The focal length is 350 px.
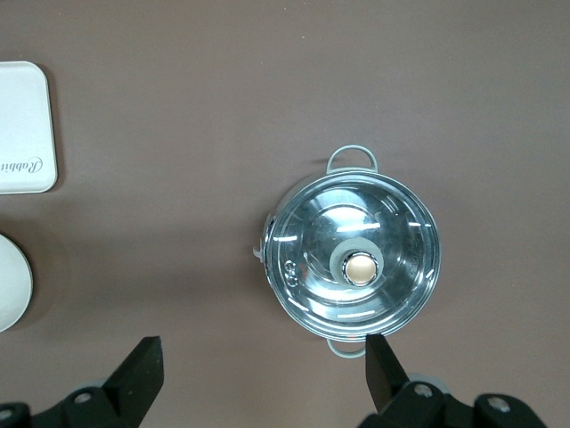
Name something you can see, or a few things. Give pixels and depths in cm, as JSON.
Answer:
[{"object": "pot", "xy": [354, 266], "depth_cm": 43.3}]

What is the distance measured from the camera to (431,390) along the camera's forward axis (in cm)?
10.2

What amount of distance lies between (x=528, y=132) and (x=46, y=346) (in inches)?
37.23

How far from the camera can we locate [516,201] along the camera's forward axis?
1.964ft

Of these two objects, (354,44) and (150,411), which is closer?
(354,44)

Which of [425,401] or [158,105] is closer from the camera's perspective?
[425,401]

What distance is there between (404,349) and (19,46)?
0.855 meters

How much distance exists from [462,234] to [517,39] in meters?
0.336

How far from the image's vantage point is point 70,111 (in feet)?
1.931

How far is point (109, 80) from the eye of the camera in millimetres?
583

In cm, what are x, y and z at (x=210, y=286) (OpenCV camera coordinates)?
(-13.8, 12.8, 62.1)

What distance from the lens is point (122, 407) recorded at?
0.114 meters

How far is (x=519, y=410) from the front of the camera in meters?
0.092

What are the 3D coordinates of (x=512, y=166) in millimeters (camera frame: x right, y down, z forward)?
(391, -85, 592)

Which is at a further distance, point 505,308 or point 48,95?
point 505,308

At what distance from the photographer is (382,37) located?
1.876ft

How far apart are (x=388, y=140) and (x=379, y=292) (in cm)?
25.5

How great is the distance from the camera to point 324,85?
0.581 metres
